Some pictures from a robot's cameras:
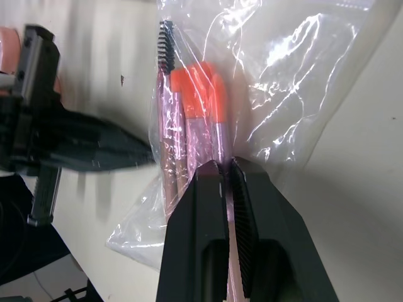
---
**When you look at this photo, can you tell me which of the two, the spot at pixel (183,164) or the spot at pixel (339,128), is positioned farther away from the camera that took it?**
spot at pixel (183,164)

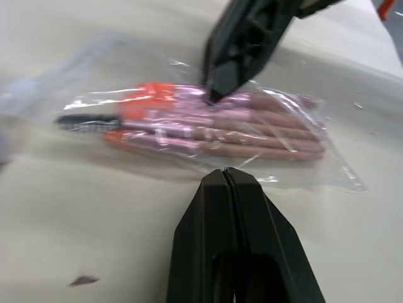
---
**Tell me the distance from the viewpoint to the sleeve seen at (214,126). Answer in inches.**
4.3

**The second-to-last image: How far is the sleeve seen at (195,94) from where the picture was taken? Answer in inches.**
4.1

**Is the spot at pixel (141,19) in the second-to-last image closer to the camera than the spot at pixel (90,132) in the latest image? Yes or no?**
No

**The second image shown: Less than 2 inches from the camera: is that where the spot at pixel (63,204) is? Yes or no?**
No

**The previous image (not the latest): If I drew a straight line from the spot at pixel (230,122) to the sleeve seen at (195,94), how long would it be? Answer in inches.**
0.7

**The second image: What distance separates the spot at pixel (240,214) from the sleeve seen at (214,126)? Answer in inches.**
2.0

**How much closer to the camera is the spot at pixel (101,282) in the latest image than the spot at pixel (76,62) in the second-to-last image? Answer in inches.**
4.8

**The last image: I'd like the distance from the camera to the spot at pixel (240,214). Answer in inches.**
2.5

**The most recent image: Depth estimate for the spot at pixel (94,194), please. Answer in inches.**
3.6

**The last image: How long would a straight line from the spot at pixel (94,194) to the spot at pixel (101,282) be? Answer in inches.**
1.2

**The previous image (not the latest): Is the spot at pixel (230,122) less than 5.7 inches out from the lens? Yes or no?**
Yes

